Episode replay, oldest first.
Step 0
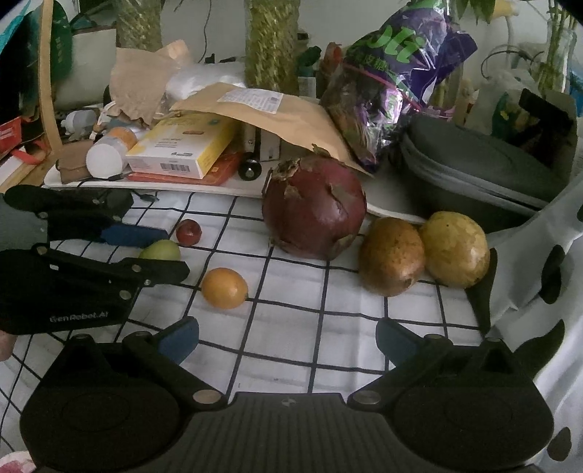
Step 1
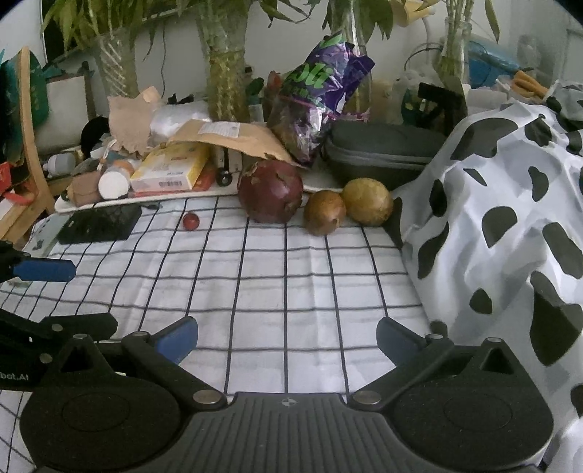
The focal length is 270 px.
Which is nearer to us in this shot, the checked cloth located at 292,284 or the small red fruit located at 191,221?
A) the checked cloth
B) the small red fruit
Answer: A
